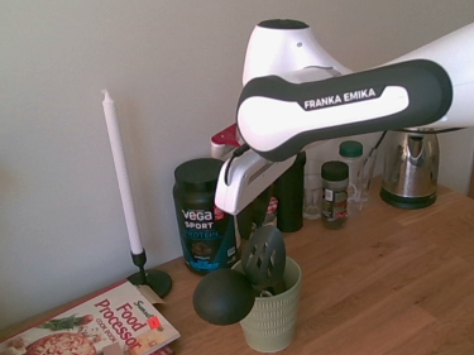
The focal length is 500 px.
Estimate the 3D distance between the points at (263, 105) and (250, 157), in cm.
16.2
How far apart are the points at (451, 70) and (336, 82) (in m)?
0.112
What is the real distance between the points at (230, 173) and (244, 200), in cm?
5.8
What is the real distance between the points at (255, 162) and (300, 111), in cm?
18.9
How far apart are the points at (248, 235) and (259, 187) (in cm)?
10.5
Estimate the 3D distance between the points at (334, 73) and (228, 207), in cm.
23.8
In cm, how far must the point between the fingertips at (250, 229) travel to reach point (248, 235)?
2.6
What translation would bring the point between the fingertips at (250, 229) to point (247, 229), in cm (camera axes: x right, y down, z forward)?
-0.4, -0.1, -3.3
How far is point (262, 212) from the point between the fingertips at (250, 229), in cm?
3.6
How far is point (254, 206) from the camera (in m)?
0.792
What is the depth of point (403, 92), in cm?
46.9
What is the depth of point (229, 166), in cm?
67.1
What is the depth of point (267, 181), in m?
0.777
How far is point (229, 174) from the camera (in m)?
0.681
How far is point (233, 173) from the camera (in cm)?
68.5
